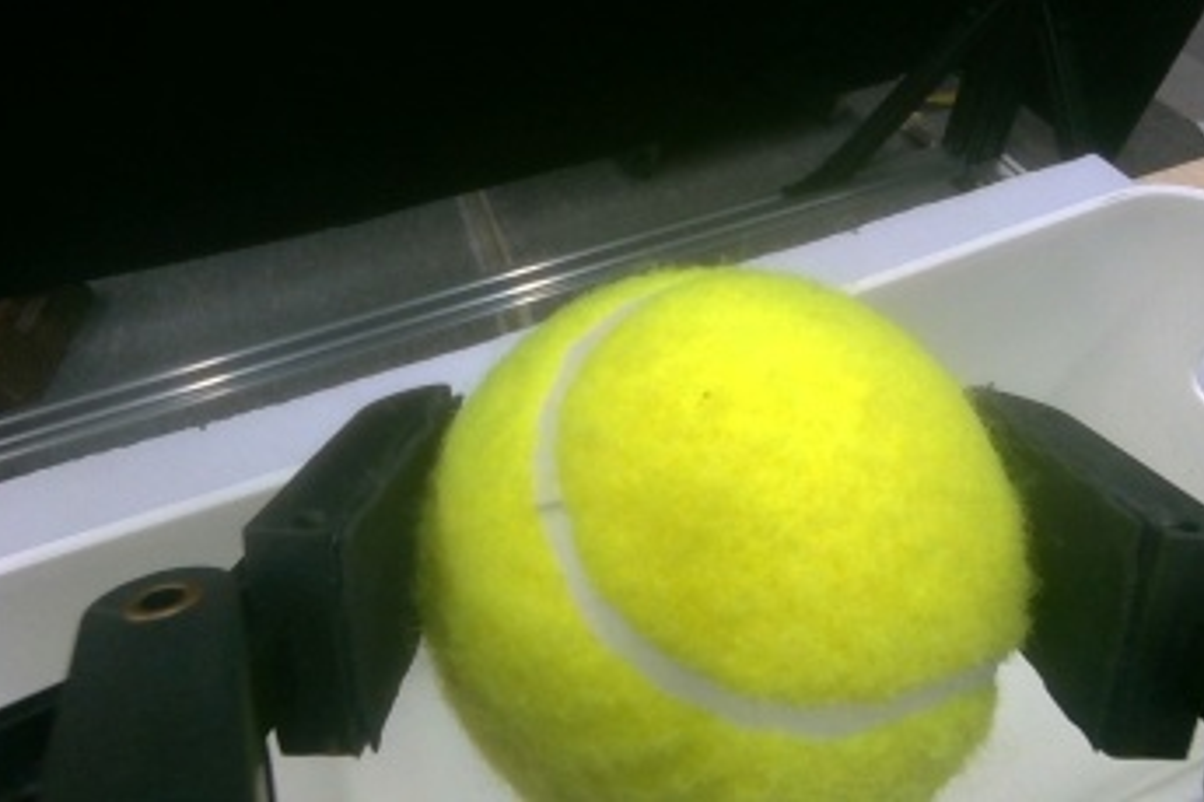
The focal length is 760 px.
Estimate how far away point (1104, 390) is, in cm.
20.1
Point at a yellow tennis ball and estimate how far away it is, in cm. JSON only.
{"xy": [726, 572], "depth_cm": 6.4}
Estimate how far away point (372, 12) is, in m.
0.885
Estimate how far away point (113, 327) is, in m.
1.164
